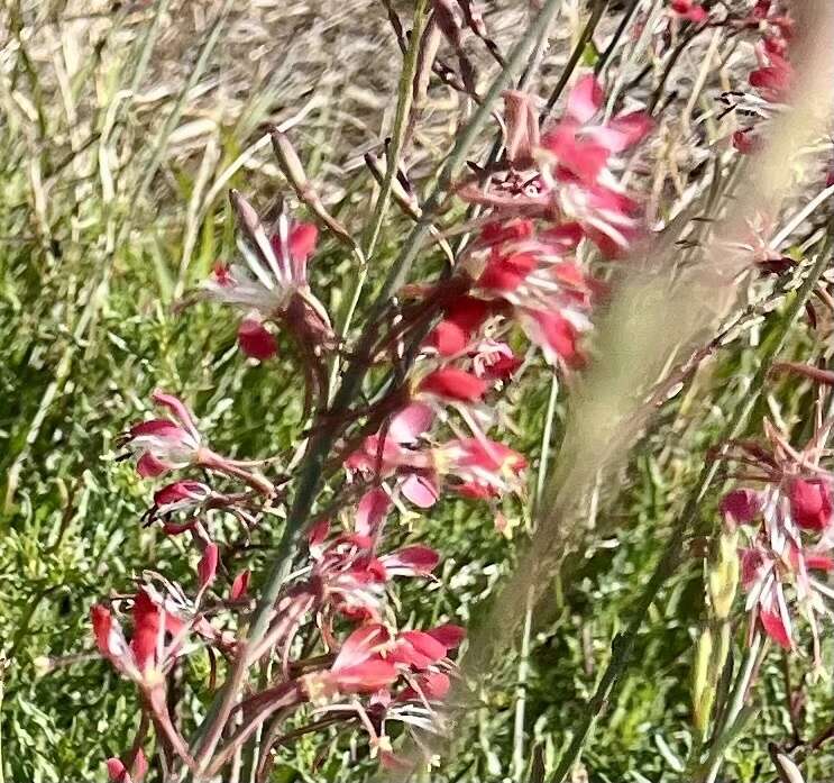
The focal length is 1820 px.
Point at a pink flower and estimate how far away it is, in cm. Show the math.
Position in the image: (592, 167)
Opposite edges: (580, 80), (605, 253)
Span in pixels = sqrt((605 - 580)**2 + (253 - 80)**2) = 175 px
Actual span ~ 1.8 cm
Distance from the camera = focal length * actual span / span in pixels = 1820 * 1.8 / 175 = 18.7 cm
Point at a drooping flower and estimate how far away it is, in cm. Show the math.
Position in the image: (269, 283)
Opposite edges: (236, 191), (274, 353)
Span in pixels = sqrt((274 - 236)**2 + (353 - 191)**2) = 166 px
Actual span ~ 1.9 cm
Distance from the camera = focal length * actual span / span in pixels = 1820 * 1.9 / 166 = 20.8 cm
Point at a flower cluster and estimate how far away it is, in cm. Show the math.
Position in the image: (367, 453)
Opposite edges: (137, 779), (597, 88)
Span in pixels = sqrt((597 - 137)**2 + (779 - 88)**2) = 830 px
Actual span ~ 9.3 cm
Distance from the camera = focal length * actual span / span in pixels = 1820 * 9.3 / 830 = 20.4 cm
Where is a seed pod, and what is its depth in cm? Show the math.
Position in the image: (703, 682)
Opposite edges: (702, 736), (705, 628)
Span in pixels = sqrt((705 - 702)**2 + (736 - 628)**2) = 108 px
Actual span ~ 1.4 cm
Distance from the camera = focal length * actual span / span in pixels = 1820 * 1.4 / 108 = 23.6 cm
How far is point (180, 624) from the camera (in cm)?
21.2
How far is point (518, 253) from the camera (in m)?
0.19
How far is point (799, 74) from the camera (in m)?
0.19
